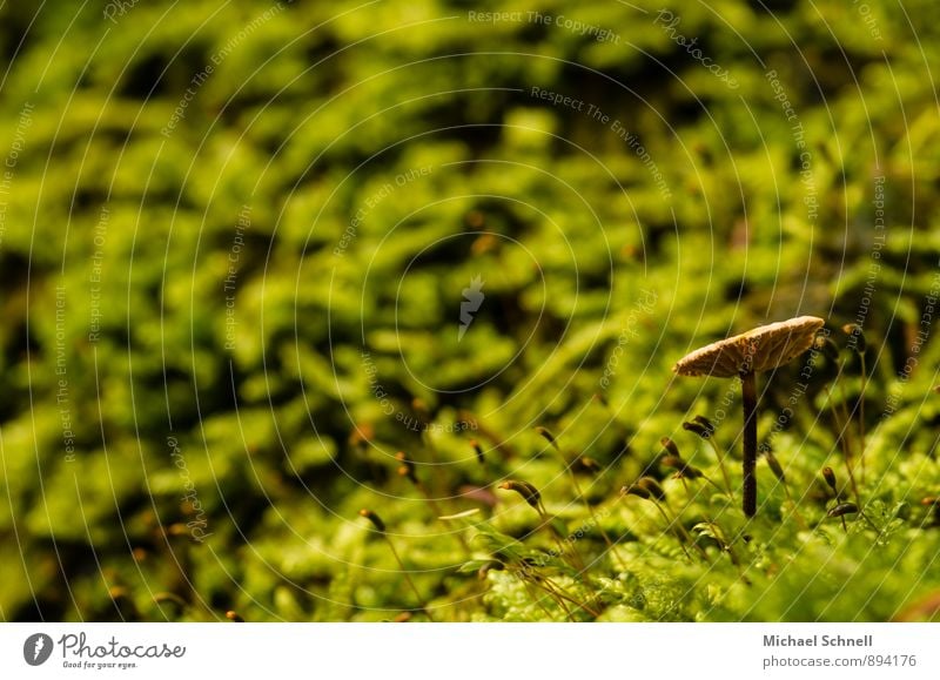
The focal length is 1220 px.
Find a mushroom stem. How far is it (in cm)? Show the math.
Location: (750, 442)
Edge pixels: (749, 371), (750, 516)
Span in the image = sqrt((750 - 749)^2 + (516 - 371)^2) = 145 px
True span ≈ 2.1 cm
Depth = focal length * true span / span in the image = 1220 * 2.1 / 145 = 17.7 cm
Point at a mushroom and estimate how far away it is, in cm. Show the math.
Location: (745, 368)
Edge pixels: (745, 513), (764, 325)
Span in the image = sqrt((764 - 745)^2 + (513 - 325)^2) = 189 px
True span ≈ 2.5 cm
Depth = focal length * true span / span in the image = 1220 * 2.5 / 189 = 16.1 cm
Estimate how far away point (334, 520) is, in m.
0.223
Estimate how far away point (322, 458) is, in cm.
23.1
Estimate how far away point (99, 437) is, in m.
0.246
